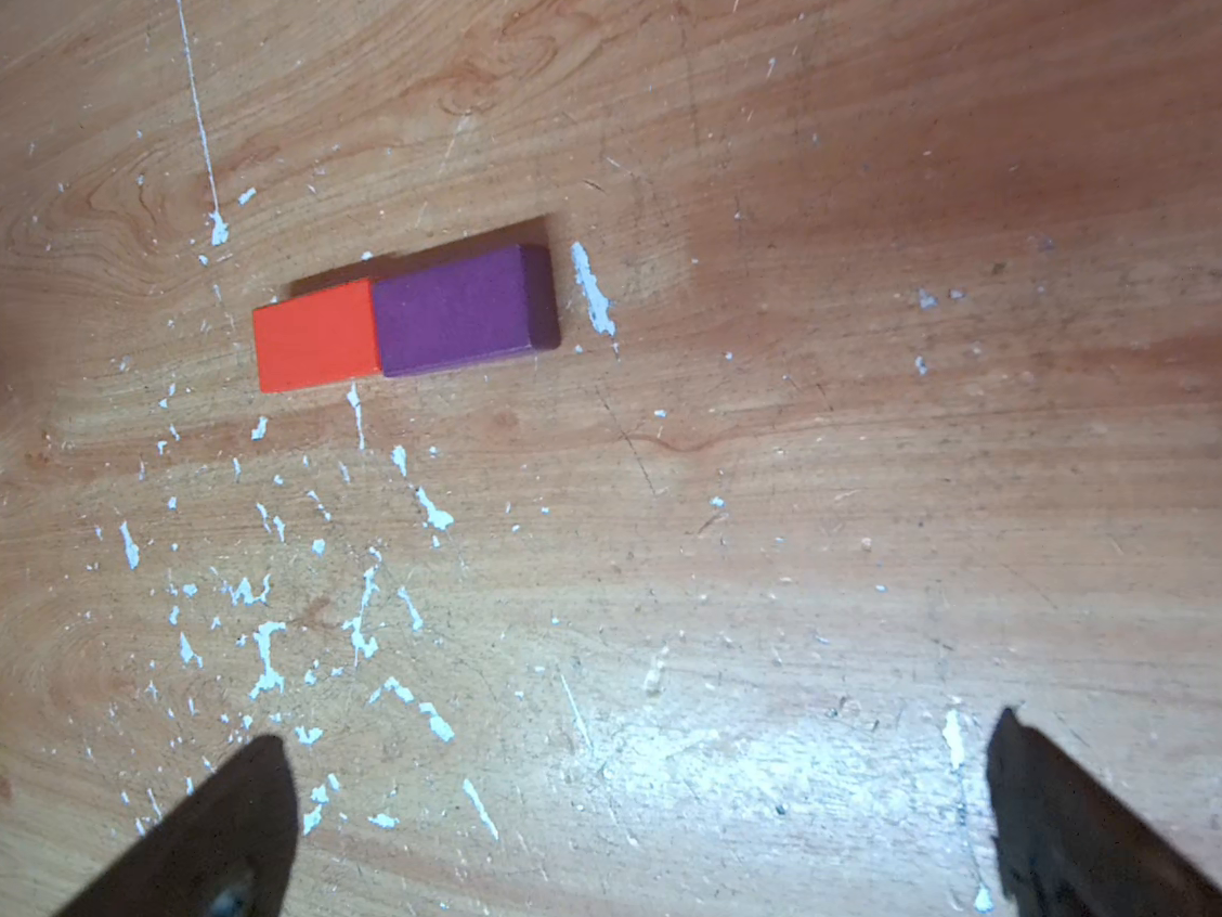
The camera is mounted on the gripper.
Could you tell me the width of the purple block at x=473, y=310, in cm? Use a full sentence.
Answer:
A gripper closing on the purple block at x=473, y=310 needs an opening of about 2.9 cm.
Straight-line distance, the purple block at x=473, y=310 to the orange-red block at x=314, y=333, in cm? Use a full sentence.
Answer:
The 3D distance between the purple block at x=473, y=310 and the orange-red block at x=314, y=333 comes to 6.9 cm.
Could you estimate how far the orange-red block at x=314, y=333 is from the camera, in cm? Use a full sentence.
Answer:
The depth of the orange-red block at x=314, y=333 is 24.6 cm.
